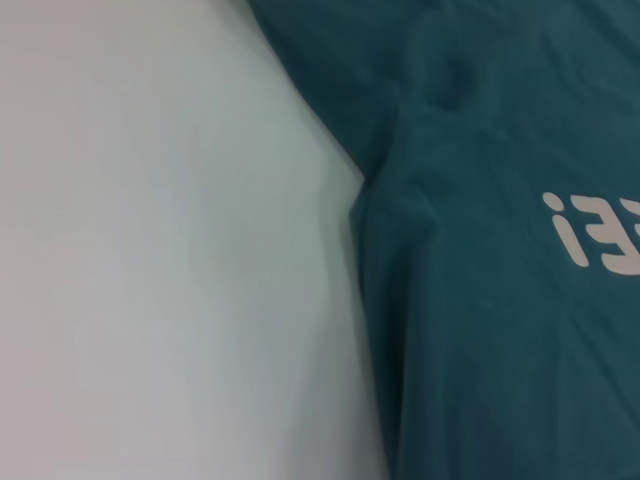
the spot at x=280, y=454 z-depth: 0.205 metres
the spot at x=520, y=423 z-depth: 0.239 metres
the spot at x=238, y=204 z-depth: 0.265 metres
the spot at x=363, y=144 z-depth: 0.310 metres
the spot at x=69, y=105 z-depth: 0.262 metres
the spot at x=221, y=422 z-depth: 0.204 metres
